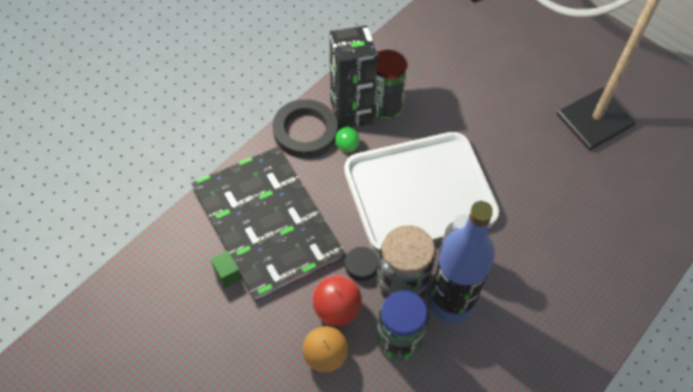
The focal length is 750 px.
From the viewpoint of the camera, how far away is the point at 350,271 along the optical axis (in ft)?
4.006

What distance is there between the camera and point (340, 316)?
1147 millimetres

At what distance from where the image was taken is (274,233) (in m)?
1.259

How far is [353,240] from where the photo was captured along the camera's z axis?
1.276 meters

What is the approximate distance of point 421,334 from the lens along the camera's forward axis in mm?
1095

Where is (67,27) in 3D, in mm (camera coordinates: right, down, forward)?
(-833, -503, 2399)

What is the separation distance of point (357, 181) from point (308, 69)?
3.505ft

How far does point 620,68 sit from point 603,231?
0.285 metres

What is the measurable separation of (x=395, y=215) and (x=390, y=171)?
0.296ft

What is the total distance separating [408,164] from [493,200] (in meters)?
0.168

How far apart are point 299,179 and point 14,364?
1.712ft

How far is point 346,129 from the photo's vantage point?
1345 millimetres

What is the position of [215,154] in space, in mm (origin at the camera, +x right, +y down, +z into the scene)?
(-365, -115, 2169)

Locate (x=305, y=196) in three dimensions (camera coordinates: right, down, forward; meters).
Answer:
(-0.069, 0.002, 1.297)

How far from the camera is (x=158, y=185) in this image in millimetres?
2114

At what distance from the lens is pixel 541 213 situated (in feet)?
4.285

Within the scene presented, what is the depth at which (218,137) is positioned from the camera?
219.9cm

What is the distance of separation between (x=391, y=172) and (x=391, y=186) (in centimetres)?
3.0
